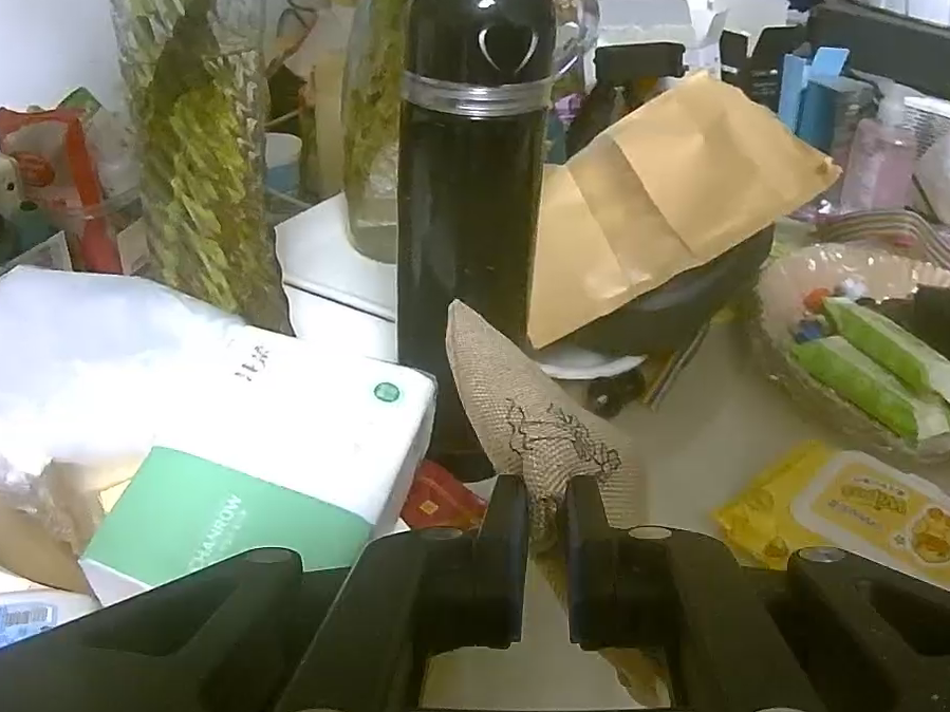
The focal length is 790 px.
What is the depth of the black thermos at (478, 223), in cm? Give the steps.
True size ≈ 6.1 cm
Endpoints: (397, 218), (535, 227)
Apparent size = √((535 - 397)² + (227 - 218)²) = 138 px
Distance = focal length · true size / apparent size = 790 · 6.1 / 138 = 34.9 cm
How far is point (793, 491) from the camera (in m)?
0.36
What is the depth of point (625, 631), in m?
0.10
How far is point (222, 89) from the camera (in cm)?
33.9
